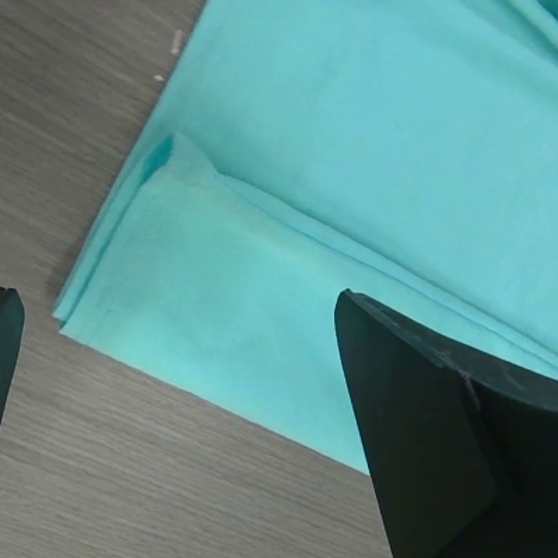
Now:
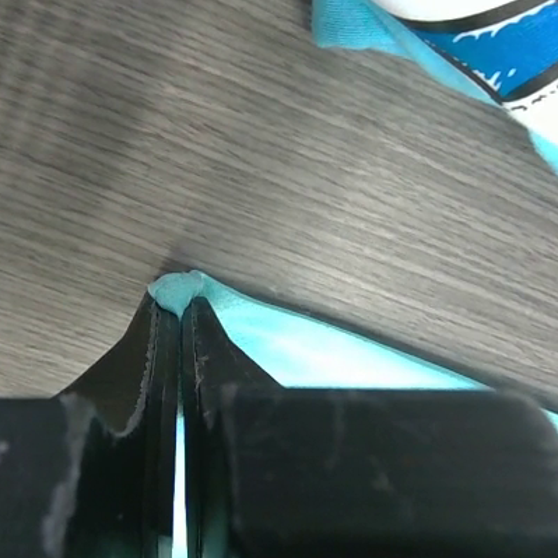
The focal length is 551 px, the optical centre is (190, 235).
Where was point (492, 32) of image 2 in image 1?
out of view
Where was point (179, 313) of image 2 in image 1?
on the gripper
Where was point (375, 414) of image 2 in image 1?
on the gripper
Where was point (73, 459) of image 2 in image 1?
on the gripper
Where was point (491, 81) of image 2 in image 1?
out of view
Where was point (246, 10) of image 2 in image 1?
out of view
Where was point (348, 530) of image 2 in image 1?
on the gripper
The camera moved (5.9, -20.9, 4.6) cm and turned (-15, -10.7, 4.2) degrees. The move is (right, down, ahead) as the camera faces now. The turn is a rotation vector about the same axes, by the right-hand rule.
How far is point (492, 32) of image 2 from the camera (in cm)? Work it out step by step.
Match in image 1: out of view, so can't triangulate
Estimated depth ≈ 8.6 cm
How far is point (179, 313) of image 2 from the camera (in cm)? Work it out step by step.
Match in image 1: it moves with the camera, so can't triangulate
Estimated depth ≈ 12.1 cm
